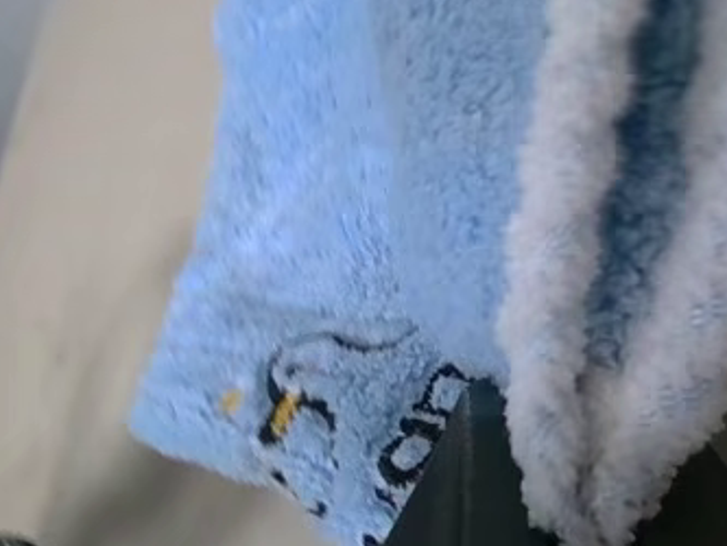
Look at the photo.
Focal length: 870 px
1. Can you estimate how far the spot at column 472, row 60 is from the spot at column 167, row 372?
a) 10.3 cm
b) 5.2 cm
a) 10.3 cm
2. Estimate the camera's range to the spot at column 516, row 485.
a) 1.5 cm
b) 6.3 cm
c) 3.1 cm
b) 6.3 cm
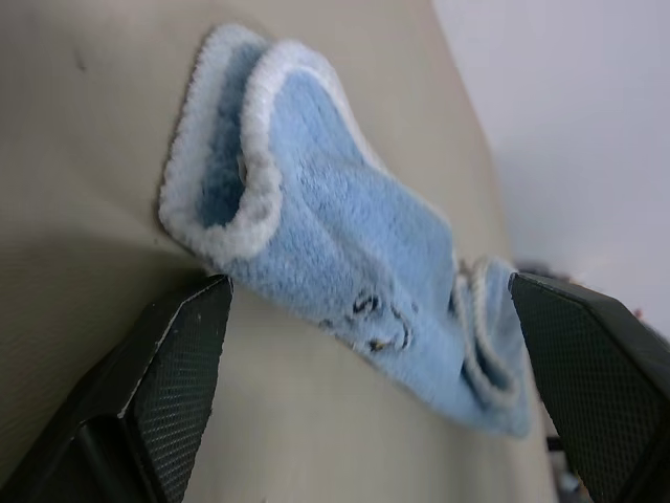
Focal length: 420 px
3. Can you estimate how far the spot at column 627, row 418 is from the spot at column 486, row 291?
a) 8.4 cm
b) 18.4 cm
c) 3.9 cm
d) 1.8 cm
b) 18.4 cm
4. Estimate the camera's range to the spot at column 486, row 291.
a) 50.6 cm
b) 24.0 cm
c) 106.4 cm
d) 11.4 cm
b) 24.0 cm
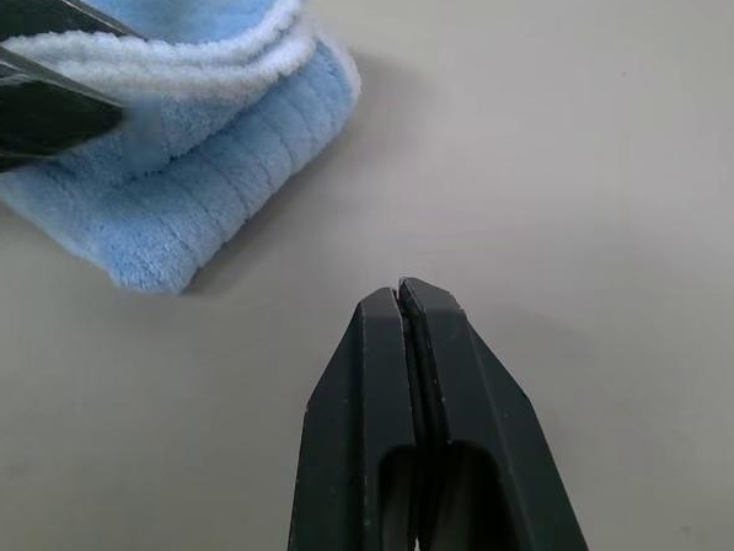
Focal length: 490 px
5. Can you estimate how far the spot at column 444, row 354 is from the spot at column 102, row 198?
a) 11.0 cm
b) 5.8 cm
a) 11.0 cm
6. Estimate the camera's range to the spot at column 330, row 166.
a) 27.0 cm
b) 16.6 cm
b) 16.6 cm
